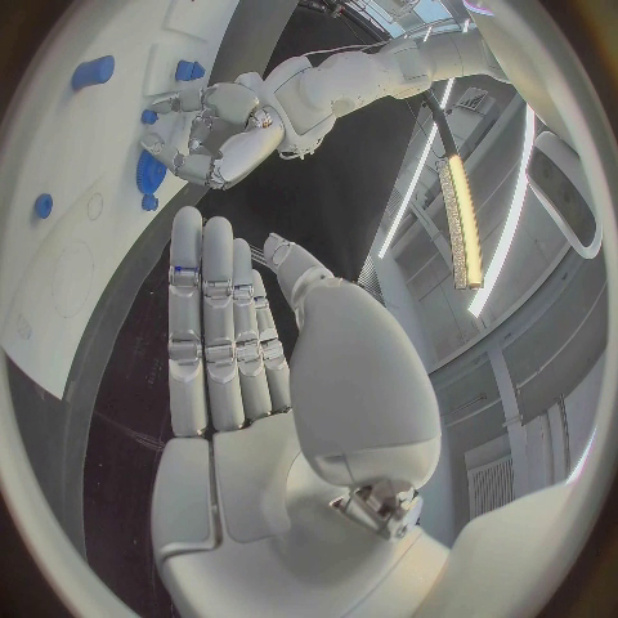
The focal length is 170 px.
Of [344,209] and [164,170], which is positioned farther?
[344,209]

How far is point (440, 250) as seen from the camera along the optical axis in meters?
1.893

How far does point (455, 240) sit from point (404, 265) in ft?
8.252

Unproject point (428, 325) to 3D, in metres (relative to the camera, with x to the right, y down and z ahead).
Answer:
(1.852, 0.199, 2.163)

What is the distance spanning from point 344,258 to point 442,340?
1905mm

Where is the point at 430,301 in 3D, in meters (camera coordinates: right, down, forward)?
(1.885, -0.075, 2.144)

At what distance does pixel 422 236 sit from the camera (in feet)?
7.355

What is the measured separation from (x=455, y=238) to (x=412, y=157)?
11.059 ft

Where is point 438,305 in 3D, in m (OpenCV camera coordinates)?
(1.933, -0.028, 2.024)

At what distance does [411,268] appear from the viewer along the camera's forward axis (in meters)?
2.462

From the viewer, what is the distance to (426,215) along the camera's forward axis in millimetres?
2037

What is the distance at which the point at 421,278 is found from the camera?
2.292 m

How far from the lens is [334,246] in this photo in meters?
1.142

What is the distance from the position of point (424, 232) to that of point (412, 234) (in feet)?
0.752

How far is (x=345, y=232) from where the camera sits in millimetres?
1093

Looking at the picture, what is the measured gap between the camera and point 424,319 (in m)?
2.231

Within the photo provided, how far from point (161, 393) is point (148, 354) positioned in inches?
5.53

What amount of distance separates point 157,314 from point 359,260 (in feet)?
4.299

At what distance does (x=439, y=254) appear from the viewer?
200.6cm
